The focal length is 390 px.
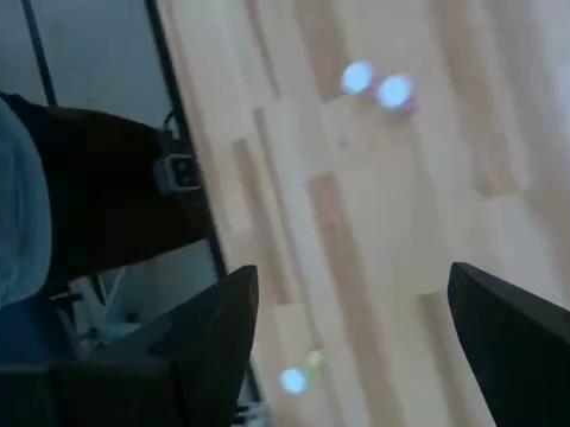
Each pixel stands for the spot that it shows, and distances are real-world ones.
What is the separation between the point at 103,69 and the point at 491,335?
2.079 metres

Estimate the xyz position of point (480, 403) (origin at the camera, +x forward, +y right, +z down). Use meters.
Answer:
(0.364, 0.194, 0.189)

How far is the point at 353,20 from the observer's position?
40.0cm

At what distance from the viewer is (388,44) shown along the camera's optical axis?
0.383m

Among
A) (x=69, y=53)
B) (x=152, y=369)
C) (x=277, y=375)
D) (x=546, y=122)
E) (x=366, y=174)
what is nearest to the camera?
(x=152, y=369)

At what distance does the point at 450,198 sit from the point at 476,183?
0.092ft

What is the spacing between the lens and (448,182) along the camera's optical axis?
0.365 metres

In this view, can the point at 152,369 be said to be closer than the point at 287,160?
Yes

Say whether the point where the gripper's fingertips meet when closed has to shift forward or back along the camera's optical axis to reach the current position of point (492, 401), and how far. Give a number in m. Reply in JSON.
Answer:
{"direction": "back", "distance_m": 0.028}

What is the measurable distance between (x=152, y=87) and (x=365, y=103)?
1.456 m

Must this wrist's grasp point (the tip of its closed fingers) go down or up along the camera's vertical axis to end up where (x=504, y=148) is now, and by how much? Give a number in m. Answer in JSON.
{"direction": "up", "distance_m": 0.078}

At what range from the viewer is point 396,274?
398 mm

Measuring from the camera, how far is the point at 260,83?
46.4 centimetres

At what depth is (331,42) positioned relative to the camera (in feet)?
1.360

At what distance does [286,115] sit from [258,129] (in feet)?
0.139

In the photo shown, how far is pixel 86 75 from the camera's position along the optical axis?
6.265ft

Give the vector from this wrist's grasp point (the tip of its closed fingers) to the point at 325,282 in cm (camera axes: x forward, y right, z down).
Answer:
(33.3, 2.8, 6.1)

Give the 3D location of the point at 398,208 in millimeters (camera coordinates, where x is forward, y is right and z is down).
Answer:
(392, 118, -6)

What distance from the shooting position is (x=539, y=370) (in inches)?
2.56

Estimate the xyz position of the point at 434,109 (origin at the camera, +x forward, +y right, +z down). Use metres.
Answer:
(0.366, 0.147, -0.102)

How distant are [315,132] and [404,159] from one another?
0.106 metres

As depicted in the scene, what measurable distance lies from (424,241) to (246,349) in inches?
12.77

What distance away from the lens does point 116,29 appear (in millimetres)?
1771

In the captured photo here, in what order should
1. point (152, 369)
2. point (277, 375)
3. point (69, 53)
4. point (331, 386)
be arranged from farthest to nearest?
1. point (69, 53)
2. point (277, 375)
3. point (331, 386)
4. point (152, 369)

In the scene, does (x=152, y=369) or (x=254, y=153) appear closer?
(x=152, y=369)

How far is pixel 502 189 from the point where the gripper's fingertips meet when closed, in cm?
29.9
